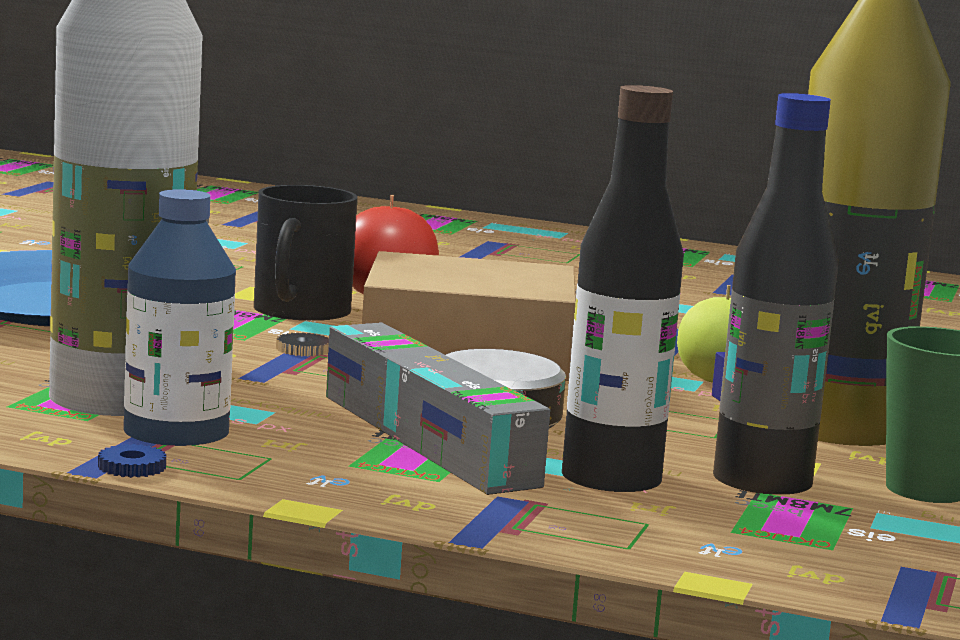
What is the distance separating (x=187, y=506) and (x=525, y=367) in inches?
10.79

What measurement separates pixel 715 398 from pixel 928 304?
0.409 meters

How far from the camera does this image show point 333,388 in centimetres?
130.3

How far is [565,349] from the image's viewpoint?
1.389m

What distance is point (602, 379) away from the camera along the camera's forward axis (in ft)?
3.789

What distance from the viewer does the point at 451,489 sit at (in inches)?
45.33

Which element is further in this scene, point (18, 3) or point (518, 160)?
point (18, 3)

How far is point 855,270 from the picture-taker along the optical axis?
4.156 ft

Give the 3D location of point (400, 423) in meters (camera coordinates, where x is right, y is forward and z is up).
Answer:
(-0.049, 1.228, -0.063)

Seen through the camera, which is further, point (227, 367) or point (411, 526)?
point (227, 367)

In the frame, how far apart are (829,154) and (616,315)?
0.211 metres

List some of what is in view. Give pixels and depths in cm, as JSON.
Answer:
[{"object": "gear", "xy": [132, 460], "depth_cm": 113.8}, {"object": "mug", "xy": [305, 252], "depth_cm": 149.6}]

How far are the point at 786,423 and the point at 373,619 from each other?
1.014 m

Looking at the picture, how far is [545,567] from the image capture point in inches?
41.14

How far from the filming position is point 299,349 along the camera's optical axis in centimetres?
141.0

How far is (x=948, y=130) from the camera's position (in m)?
1.823

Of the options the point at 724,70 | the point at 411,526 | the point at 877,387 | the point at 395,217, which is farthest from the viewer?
the point at 724,70

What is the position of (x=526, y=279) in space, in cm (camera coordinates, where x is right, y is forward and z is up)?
(3.3, 143.9, 2.9)
